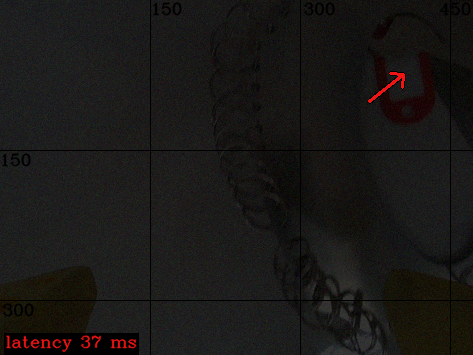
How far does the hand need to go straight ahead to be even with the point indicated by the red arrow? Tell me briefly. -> 7.1 centimeters in the pointing direction.
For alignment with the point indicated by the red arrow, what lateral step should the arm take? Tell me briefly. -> Roughly 7.5 centimeters right.
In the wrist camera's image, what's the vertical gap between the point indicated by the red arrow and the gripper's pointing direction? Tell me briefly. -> Around 5.5 centimeters up, I think.
